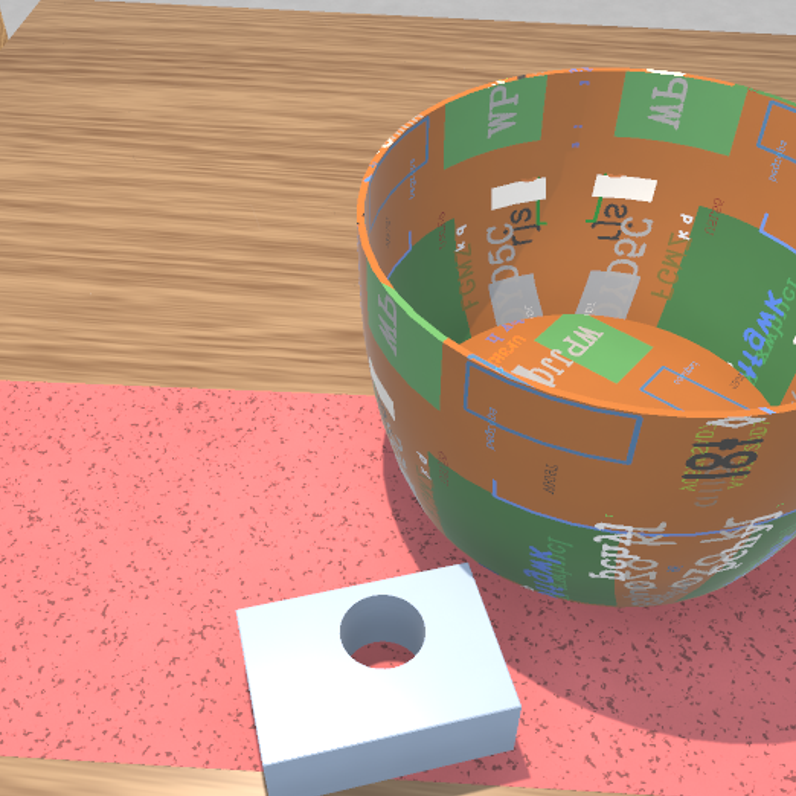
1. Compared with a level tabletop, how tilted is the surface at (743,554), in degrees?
80
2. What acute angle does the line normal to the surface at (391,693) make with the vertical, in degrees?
0
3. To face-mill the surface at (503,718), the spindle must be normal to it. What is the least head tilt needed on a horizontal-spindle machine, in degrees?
1
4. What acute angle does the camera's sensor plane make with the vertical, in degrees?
45
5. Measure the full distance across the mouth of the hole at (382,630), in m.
0.034
